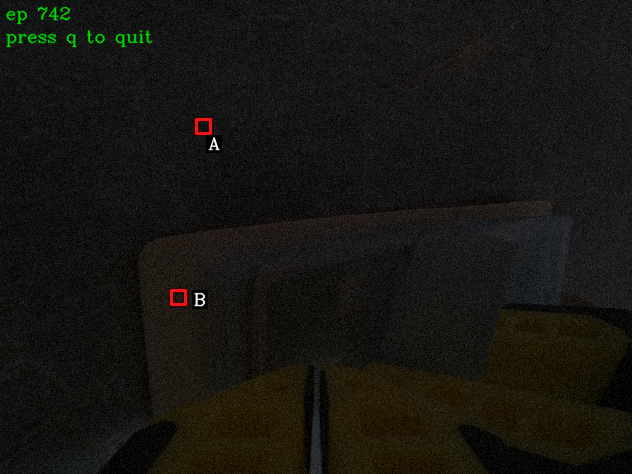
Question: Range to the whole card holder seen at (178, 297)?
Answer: 8.7 centimetres.

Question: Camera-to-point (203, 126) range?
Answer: 8.5 centimetres.

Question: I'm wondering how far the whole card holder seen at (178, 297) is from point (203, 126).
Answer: 3.8 centimetres.

